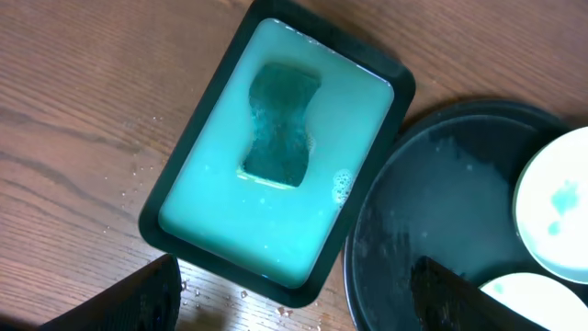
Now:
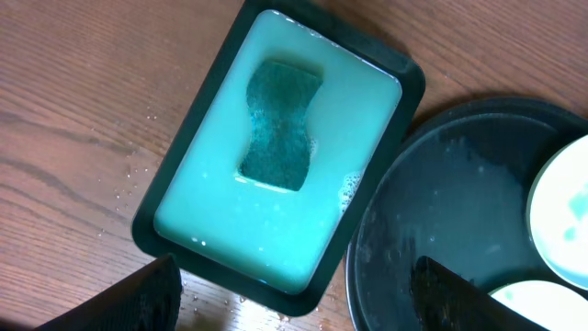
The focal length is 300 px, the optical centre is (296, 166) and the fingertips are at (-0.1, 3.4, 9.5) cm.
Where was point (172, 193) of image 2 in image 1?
[177, 190]
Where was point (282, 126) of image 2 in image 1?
[282, 126]
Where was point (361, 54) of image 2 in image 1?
[356, 60]
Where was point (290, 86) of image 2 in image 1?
[290, 88]
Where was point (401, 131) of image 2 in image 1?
[394, 131]
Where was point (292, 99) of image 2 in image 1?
[292, 100]
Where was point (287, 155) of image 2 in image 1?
[287, 153]
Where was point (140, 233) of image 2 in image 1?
[146, 229]
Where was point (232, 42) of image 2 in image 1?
[236, 48]
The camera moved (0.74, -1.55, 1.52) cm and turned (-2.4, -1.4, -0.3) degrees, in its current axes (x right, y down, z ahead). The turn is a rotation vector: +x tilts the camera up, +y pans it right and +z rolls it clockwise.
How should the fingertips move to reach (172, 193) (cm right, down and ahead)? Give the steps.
Match in image 1: (177, 190)
Lens distortion: small
With the camera's turn undone = (177, 190) rotated by (2.4, 1.4, 0.3) degrees = (186, 177)
Disparity in y = 177 - 193 = -16 px
Pixels from centre = 177 - 166 = 11 px
Depth = (focal length * move down - pixels from centre * move ahead) / disparity = (300 * (-1.55) - 11 * 1.52) / (-16) = (-465 - 16.72) / (-16) = -481.72 / (-16) = 30.1 cm
Right of the camera: about -12.6 cm
Down from the camera: about 2.8 cm
Offset = (right, down, depth) - fingertips = (-12.6, 2.8, 30.1) - (-0.1, 3.4, 9.5) = (-12.5, -0.6, 20.6) cm
Would the fingertips close on that exact spot? no
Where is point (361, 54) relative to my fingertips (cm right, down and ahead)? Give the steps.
Match in image 1: (356, 60)
Lens distortion: small
With the camera's turn undone = (356, 60) rotated by (2.4, 1.4, 0.3) degrees = (365, 45)
Disparity in y = 45 - 54 = -9 px, too small to triangulate
Depth by eye: about 30.4 cm
Right of the camera = (x - centre x) * depth / focal length = (361 - 296) * 30.4 / 300 = 6.6 cm
Down from the camera = (y - centre y) * depth / focal length = (54 - 166) * 30.4 / 300 = -11.3 cm
Offset = (right, down, depth) - fingertips = (6.6, -11.3, 30.4) - (-0.1, 3.4, 9.5) = (6.7, -14.7, 20.9) cm
Would the fingertips close on that exact spot? no
